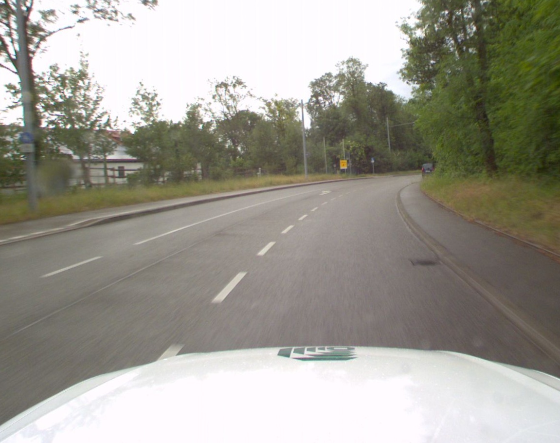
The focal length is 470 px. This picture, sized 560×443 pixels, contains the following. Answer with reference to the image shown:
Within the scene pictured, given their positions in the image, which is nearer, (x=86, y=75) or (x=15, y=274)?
(x=15, y=274)

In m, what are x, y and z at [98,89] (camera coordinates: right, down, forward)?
(-10.89, -7.95, 28.53)

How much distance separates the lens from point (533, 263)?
6.27 m

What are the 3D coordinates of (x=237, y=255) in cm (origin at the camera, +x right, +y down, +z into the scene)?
(-71, 56, 845)

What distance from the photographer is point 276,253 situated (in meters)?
8.62

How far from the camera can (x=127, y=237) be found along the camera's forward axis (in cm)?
1106

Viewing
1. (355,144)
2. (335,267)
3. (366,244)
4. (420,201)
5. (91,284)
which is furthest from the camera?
(355,144)

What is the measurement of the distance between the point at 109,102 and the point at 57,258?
76.8 feet

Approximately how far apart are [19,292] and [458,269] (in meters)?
5.86

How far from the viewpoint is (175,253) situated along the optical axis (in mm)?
8738

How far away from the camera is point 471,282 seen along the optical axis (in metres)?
5.96

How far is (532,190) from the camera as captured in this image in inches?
398

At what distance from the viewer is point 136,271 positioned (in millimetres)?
7328

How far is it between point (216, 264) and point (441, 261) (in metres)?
3.67

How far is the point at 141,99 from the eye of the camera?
3490 centimetres

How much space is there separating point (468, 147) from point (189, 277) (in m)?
14.5

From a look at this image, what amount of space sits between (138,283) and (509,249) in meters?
5.56

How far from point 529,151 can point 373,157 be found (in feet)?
204

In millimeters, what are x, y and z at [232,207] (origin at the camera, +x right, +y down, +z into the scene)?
(-1810, -618, 18984)

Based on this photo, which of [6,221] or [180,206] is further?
[180,206]

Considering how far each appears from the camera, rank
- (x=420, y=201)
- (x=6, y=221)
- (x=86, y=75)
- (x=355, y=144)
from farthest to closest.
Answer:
(x=355, y=144) → (x=86, y=75) → (x=420, y=201) → (x=6, y=221)

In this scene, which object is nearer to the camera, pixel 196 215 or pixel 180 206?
pixel 196 215

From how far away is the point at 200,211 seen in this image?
17375 mm
